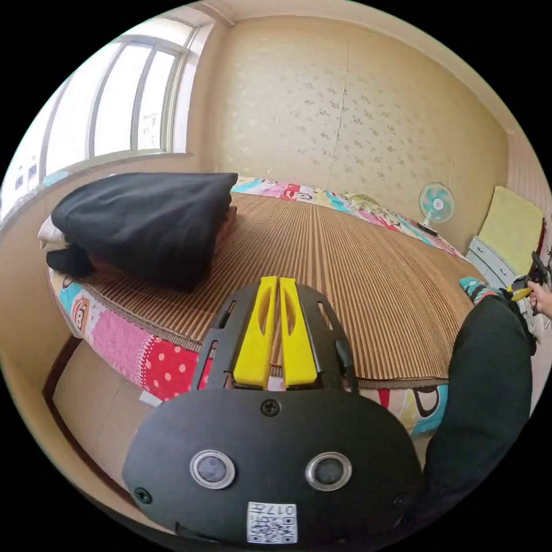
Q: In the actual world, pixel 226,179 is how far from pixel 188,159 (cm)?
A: 176.9 cm
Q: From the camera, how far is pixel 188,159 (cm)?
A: 139.1 cm
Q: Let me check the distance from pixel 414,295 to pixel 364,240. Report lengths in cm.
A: 33.8 cm
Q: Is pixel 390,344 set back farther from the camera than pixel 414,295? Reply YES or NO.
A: NO
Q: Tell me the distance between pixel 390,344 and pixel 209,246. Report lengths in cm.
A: 35.0 cm
